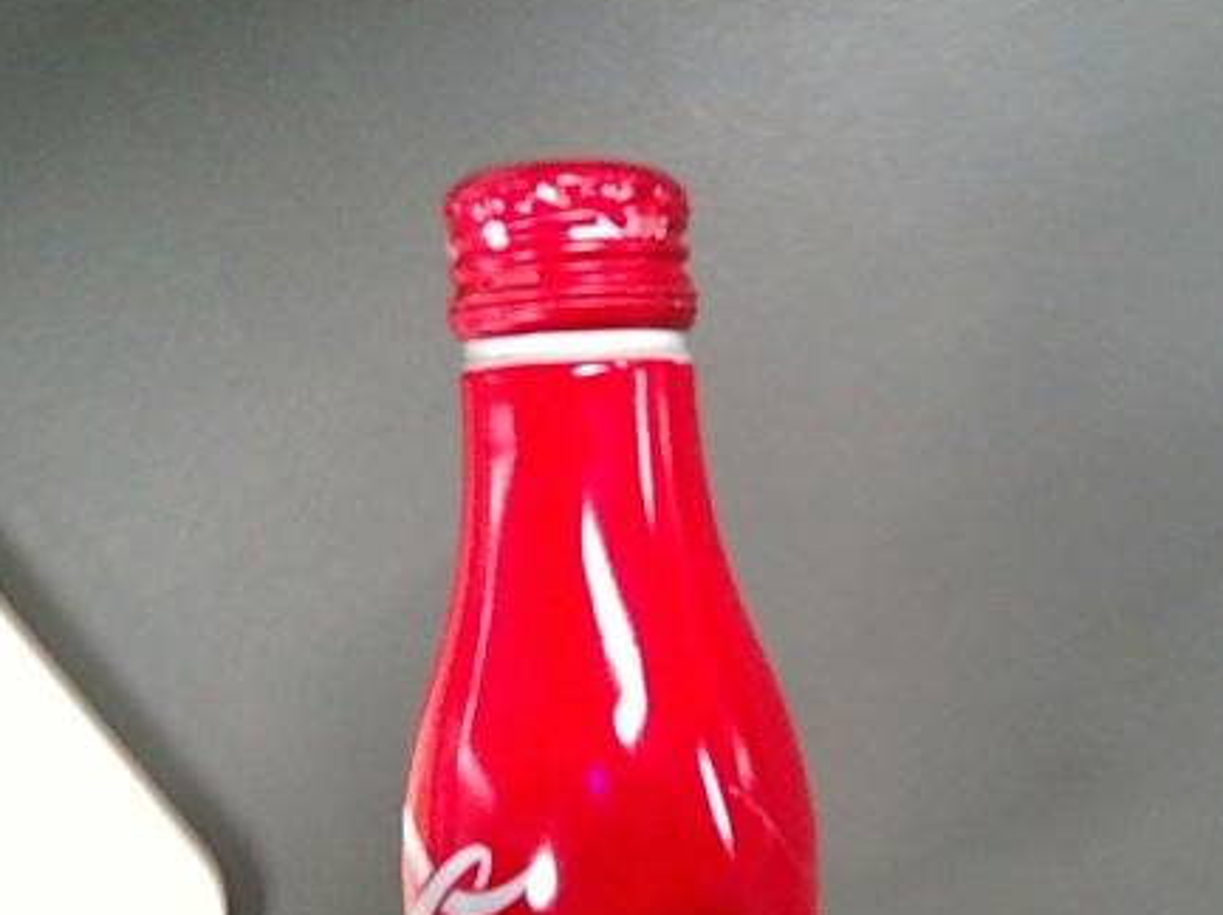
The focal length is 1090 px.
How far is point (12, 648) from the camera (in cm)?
31.8
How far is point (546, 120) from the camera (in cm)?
30.1
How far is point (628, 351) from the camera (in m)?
0.115
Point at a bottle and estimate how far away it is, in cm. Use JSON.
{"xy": [605, 817], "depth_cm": 11.4}
